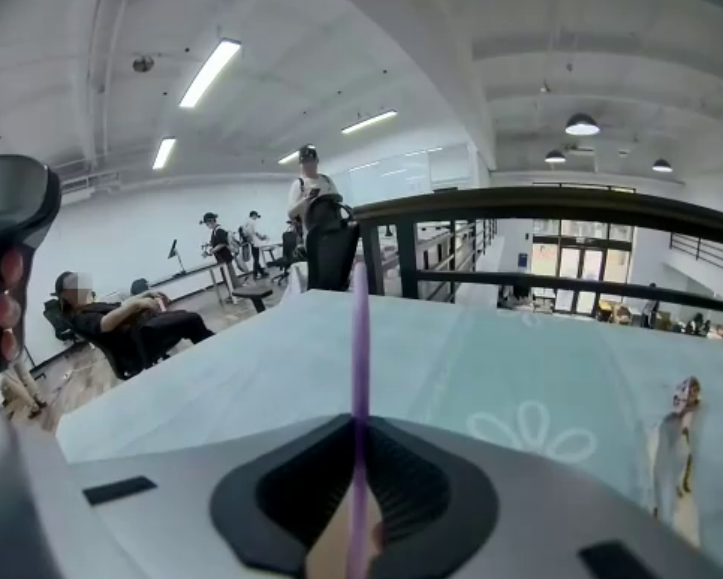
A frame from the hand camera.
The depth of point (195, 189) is 4.487 m.
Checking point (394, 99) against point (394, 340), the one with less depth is point (394, 340).
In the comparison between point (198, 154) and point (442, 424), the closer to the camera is point (442, 424).
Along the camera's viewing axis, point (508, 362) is 0.286 m out.
